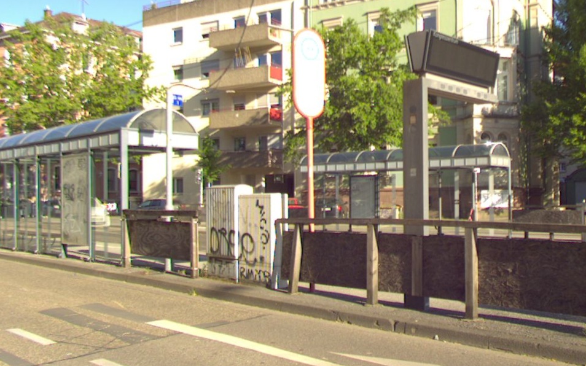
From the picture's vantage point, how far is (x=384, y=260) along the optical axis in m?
7.26

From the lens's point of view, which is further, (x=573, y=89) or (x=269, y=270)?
(x=573, y=89)

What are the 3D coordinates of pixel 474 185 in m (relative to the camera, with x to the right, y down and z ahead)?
(6.01, 0.07, 19.67)

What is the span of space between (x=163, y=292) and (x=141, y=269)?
2.30m

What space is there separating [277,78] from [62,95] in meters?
14.4

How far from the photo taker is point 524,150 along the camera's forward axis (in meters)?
38.5

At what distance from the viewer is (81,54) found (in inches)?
1752

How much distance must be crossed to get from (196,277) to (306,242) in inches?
96.8

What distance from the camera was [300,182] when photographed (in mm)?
40973

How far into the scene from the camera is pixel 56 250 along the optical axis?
16.8 metres

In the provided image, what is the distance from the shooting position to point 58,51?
160ft

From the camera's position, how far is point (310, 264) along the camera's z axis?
8271 mm

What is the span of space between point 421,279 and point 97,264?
7986 millimetres

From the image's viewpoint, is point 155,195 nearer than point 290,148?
No

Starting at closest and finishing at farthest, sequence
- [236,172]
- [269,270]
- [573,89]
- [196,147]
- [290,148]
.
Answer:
[269,270]
[196,147]
[573,89]
[290,148]
[236,172]

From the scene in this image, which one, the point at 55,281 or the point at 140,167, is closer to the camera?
the point at 55,281

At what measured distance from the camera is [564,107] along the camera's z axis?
28591 mm

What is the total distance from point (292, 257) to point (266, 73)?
33.6 metres

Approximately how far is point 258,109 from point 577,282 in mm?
38544

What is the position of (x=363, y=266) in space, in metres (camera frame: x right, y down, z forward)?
(0.88, 0.99, 7.48)

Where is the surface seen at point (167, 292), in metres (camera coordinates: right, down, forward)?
(-1.86, 1.61, 9.59)

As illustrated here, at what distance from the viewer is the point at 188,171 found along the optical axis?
46797 millimetres

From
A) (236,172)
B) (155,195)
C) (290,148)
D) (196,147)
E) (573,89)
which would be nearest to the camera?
(196,147)
